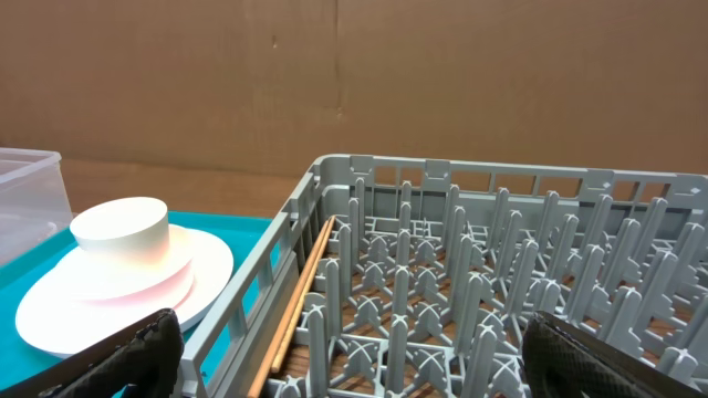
[request] Point to a plate, then give the depth in centimeters.
[reply] column 66, row 310, 32.4cm
